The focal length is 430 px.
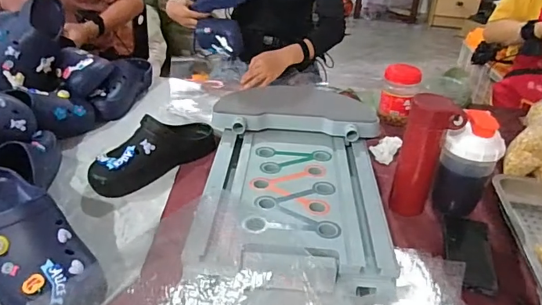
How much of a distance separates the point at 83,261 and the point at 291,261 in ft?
0.939

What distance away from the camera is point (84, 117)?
0.990 meters

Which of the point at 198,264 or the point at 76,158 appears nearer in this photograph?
the point at 198,264

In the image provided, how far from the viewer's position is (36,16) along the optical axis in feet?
3.314

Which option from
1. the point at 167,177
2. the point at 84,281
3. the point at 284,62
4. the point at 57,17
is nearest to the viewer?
the point at 84,281

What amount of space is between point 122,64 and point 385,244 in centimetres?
82.9

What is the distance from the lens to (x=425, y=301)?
0.602 metres

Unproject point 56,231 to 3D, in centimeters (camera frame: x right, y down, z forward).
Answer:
(-29.9, 11.1, 59.9)

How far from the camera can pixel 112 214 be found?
0.770 meters

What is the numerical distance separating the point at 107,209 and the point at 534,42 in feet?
4.076

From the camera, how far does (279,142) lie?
88.3cm

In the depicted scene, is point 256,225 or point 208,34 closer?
point 256,225

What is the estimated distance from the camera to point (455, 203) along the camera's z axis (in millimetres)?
780

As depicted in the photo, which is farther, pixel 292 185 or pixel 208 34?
pixel 208 34

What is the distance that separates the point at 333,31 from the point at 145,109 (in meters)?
0.717

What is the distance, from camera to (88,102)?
100.3 cm

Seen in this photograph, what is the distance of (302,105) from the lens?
3.065ft

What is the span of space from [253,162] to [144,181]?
0.222 metres

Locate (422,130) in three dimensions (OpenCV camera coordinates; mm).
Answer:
(253, -37, 718)

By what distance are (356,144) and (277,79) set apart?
50.6 cm

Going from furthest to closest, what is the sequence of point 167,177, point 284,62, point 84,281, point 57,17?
point 284,62, point 57,17, point 167,177, point 84,281

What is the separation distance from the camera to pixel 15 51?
0.945m

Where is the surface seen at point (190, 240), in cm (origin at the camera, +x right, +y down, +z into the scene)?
(-11.6, 12.8, 62.0)
